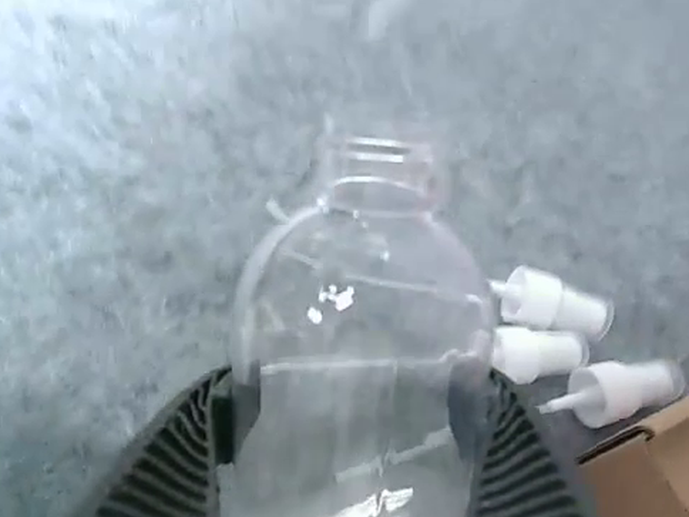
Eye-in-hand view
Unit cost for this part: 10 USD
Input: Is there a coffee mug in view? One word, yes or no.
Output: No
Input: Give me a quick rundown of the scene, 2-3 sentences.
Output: A clear, uncapped plastic bottle sits between two black ribbed gripper fingers above a grey mottled surface. Three white spray tops lie to the right, next to the edge of a brown cardboard box at the lower right.
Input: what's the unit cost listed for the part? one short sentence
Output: The listed unit cost is 10 USD.
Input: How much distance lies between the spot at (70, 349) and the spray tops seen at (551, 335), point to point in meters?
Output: About 0.179 m.
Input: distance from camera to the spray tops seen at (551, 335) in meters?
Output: About 0.254 m.
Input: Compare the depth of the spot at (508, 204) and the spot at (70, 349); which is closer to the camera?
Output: The spot at (70, 349).
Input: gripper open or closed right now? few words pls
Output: Closed around an object
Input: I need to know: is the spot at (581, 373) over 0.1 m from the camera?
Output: Yes.
